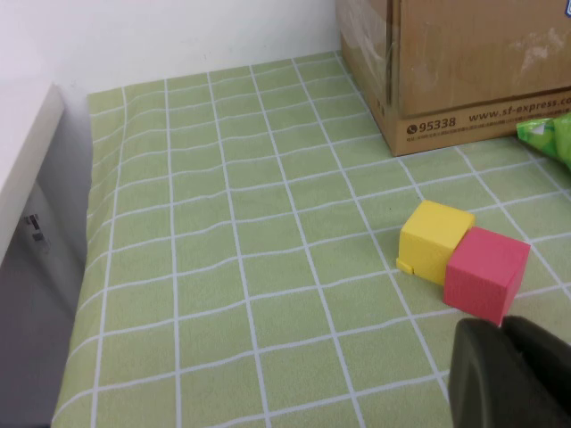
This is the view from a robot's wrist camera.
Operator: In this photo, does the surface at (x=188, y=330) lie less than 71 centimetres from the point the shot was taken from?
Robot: yes
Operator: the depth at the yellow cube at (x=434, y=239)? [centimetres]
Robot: The camera is 33.2 centimetres from the yellow cube at (x=434, y=239).
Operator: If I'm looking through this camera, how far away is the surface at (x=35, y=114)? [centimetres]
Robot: Roughly 55.1 centimetres from the viewpoint.
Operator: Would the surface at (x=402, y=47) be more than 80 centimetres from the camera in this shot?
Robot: no
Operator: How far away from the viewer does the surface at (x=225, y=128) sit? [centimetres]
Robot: It's 53.1 centimetres away.
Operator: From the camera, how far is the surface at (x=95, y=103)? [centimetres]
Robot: 61.4 centimetres or so.
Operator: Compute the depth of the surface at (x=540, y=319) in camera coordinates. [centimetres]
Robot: Around 32.2 centimetres.
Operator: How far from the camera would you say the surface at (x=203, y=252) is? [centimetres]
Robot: Roughly 39.9 centimetres.
